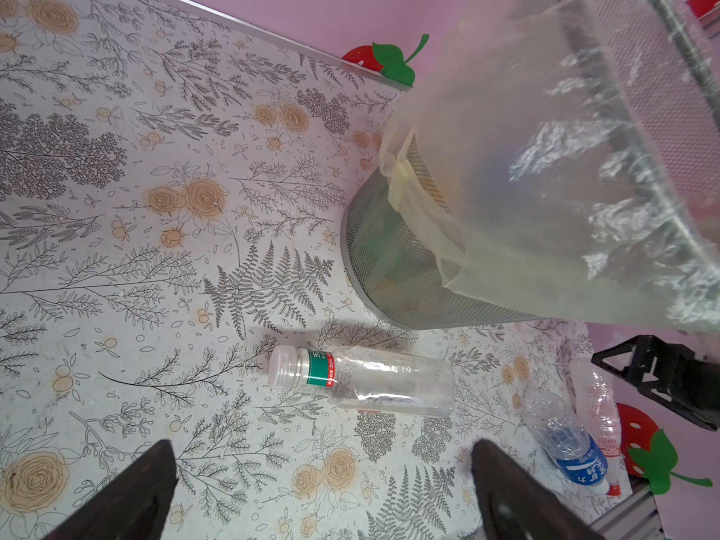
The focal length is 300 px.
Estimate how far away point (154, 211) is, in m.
0.303
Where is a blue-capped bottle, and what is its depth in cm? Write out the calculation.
Position in the image: (550, 419)
Edge pixels: (549, 455), (584, 429)
Apparent size = √((584 − 549)² + (455 − 429)²) = 44 px
Physical size ≈ 5.9 cm
Depth = focal length × physical size / apparent size = 300 × 5.9 / 44 = 40.2 cm
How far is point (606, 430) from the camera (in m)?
0.476
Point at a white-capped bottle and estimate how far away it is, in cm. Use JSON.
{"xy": [370, 379], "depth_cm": 29.5}
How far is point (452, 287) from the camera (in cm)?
21.9
